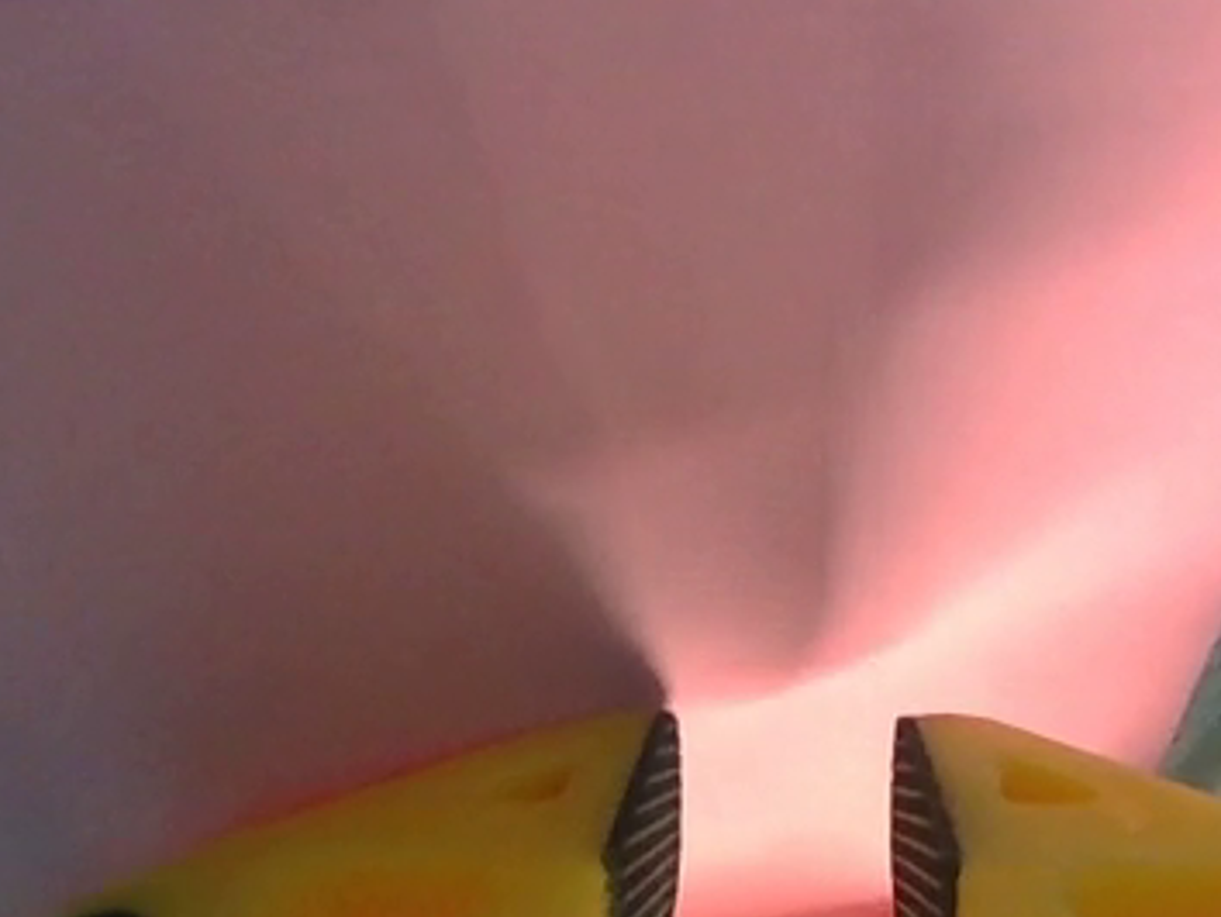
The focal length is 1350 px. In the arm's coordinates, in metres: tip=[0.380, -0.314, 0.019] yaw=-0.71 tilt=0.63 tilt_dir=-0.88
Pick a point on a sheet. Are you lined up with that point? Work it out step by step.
Sheet: at (698, 218)
Spot straight below the gripper: (734, 718)
Gap right in the picture ≈ -0.002 m
Gap up in the picture ≈ 0.044 m
Picture right, in the arm's axes = (cos(yaw), sin(yaw)) = (cos(-0.71), sin(-0.71)) = (0.758, -0.652)
Picture up, in the arm's axes = (-sin(yaw), cos(yaw)) = (0.652, 0.758)
Move = gap right × picture right + gap up × picture up = -0.002 × (0.758, -0.652) + 0.044 × (0.652, 0.758) = (0.027, 0.035) m
Target = tip + move = (0.380, -0.314) + (0.027, 0.035) = (0.407, -0.279) m
Length of the move = √(0.027² + 0.035²) = 0.044 m
Lined up (within 0.02 m)? 0.044 ≥ 0.02, so no
